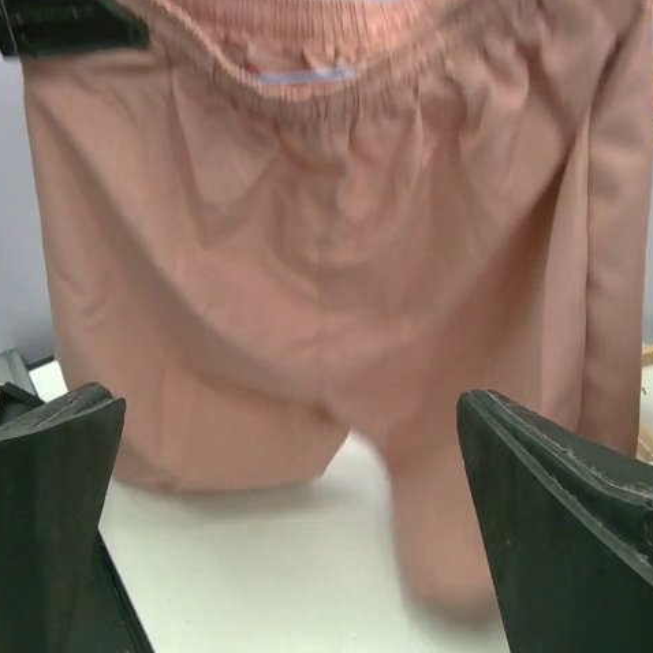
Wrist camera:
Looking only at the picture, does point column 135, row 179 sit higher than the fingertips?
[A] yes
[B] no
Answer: A
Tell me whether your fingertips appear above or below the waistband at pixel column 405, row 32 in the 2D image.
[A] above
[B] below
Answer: B
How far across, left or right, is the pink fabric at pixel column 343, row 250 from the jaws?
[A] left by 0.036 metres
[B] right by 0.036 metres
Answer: B
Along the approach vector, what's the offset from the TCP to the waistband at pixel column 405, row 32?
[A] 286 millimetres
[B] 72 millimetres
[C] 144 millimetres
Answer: A
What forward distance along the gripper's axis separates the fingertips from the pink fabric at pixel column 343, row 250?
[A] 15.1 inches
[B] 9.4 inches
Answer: B
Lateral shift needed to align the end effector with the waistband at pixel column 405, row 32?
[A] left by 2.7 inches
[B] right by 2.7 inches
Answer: B
